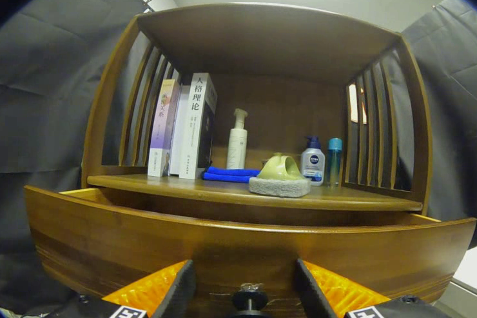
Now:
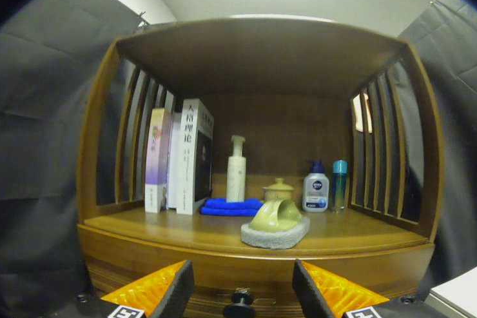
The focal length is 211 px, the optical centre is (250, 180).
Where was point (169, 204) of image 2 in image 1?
[171, 170]
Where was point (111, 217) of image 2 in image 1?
[115, 177]
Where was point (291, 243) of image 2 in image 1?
[298, 193]
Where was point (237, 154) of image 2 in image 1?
[239, 126]
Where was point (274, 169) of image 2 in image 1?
[272, 145]
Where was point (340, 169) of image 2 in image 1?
[336, 147]
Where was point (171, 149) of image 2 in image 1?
[177, 118]
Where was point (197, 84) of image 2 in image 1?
[202, 64]
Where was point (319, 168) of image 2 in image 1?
[316, 144]
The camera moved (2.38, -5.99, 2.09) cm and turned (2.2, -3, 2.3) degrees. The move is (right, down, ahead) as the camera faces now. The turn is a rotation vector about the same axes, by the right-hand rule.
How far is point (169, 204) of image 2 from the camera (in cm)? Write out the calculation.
Same point in image 1: (171, 170)
Lens distortion: too large to triangulate
Depth by eye ≈ 43.5 cm
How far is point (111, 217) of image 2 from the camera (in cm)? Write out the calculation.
Same point in image 1: (115, 177)
Lens distortion: too large to triangulate
Depth by eye ≈ 31.1 cm
